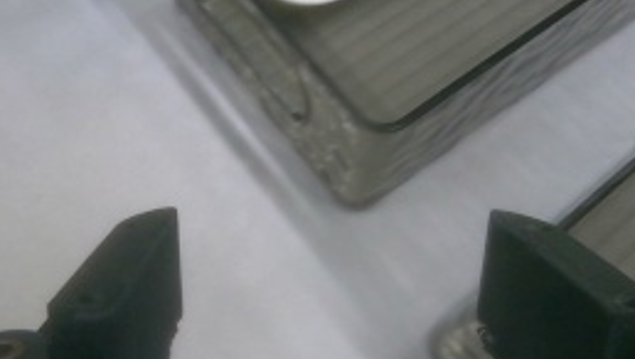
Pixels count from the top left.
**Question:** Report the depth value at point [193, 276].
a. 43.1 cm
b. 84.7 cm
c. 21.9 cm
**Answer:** c

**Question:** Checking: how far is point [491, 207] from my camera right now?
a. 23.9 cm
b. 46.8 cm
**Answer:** a

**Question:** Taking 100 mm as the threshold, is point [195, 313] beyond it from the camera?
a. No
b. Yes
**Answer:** b

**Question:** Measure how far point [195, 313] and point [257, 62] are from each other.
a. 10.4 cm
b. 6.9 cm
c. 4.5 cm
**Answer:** a

